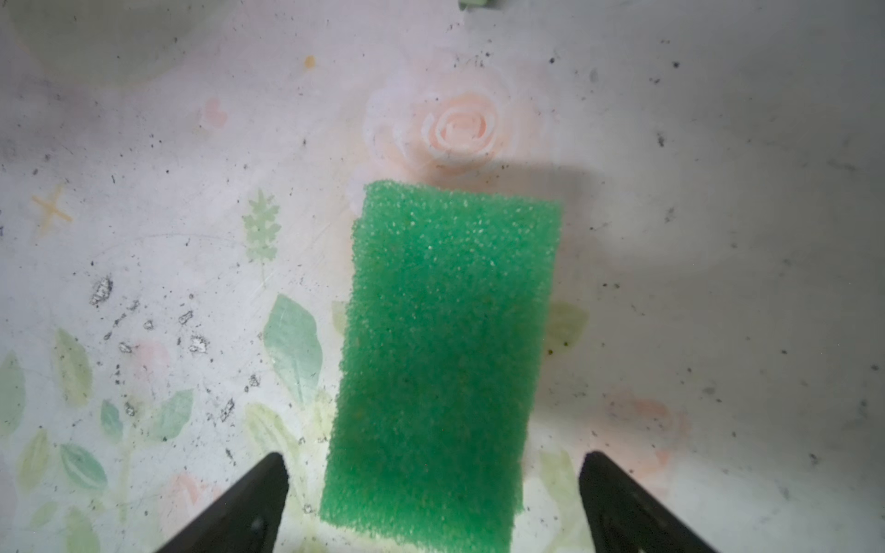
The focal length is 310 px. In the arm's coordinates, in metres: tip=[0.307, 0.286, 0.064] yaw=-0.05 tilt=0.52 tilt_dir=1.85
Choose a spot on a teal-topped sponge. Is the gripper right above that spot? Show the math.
Teal-topped sponge: pixel (453, 254)
Where the gripper would land: (436, 454)
Gap right in the image ≈ 0.006 m
Gap up in the image ≈ 0.062 m
Image right, in the arm's axes = (cos(yaw), sin(yaw)) = (cos(-0.05), sin(-0.05)) = (0.999, -0.050)
Image up, in the arm's axes = (-sin(yaw), cos(yaw)) = (0.050, 0.999)
Move = gap right × image right + gap up × image up = 0.006 × (0.999, -0.050) + 0.062 × (0.050, 0.999) = (0.009, 0.062) m
Goal = tip + move = (0.307, 0.286) + (0.009, 0.062) = (0.316, 0.348) m
Length of the move = √(0.009² + 0.062²) = 0.063 m
Lined up (within 0.02 m)? 0.063 ≥ 0.02, so no
